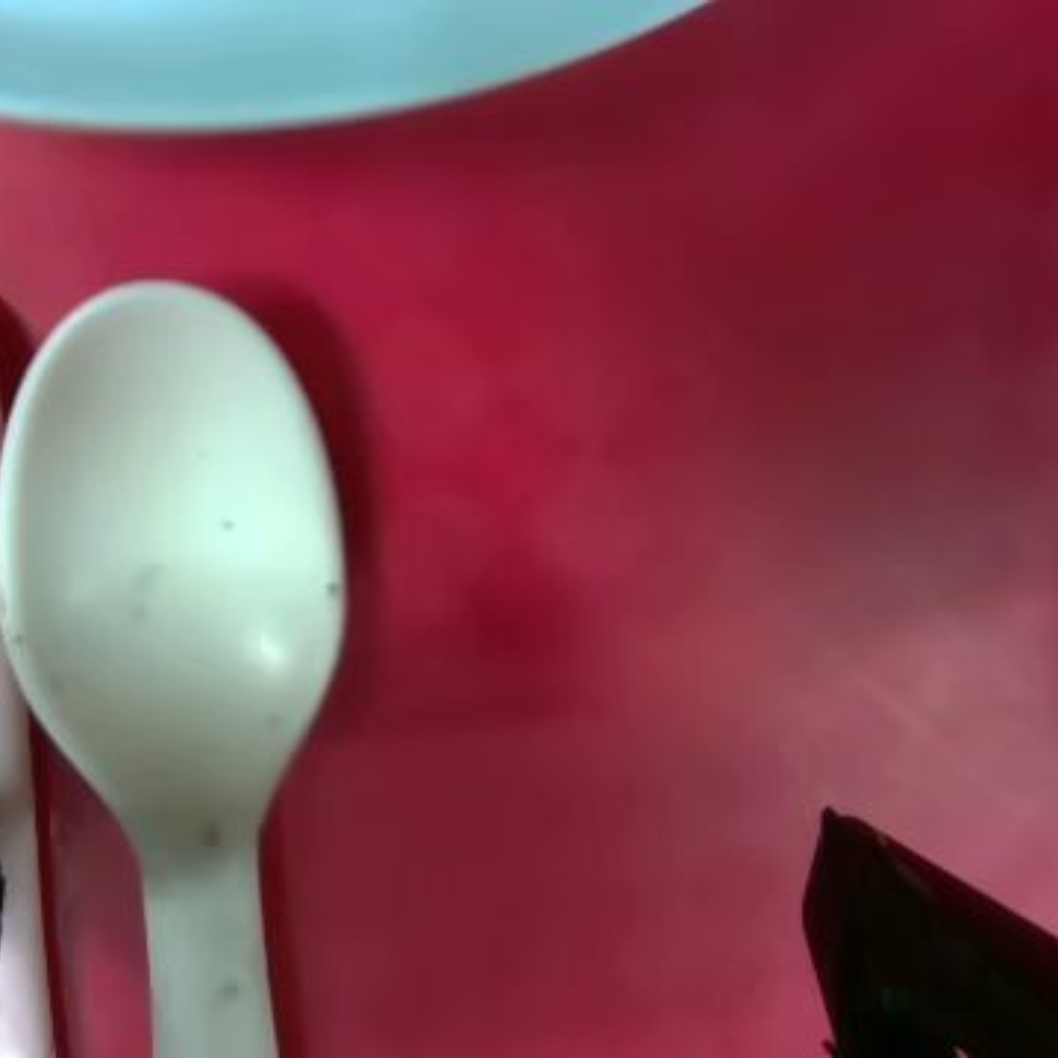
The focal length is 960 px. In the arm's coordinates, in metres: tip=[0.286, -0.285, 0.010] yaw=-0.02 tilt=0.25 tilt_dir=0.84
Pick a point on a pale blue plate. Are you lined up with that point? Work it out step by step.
Pale blue plate: pixel (113, 63)
Spot straight below the gripper: (371, 780)
Offset right in the picture ~ -0.022 m
Offset up in the picture ~ 0.074 m
Picture right, in the arm's axes = (cos(yaw), sin(yaw)) = (cos(-0.02), sin(-0.02)) = (1.000, -0.020)
Picture up, in the arm's axes = (-sin(yaw), cos(yaw)) = (0.020, 1.000)
Move = offset right * picture right + offset up * picture up = -0.022 * (1.000, -0.020) + 0.074 * (0.020, 1.000) = (-0.021, 0.074) m
New position = tip + move = (0.286, -0.285) + (-0.021, 0.074) = (0.265, -0.211) m
Length of the move = sqrt((-0.021)**2 + 0.074**2) = 0.077 m
Lined up (within 0.02 m)? 0.077 >= 0.02, so no
